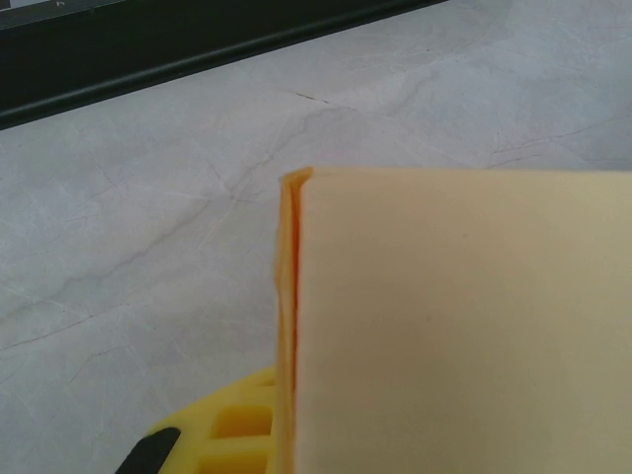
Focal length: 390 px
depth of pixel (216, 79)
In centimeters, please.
20.1

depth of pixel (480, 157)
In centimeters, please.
17.3

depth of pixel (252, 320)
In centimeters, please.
13.8

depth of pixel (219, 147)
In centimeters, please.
17.8

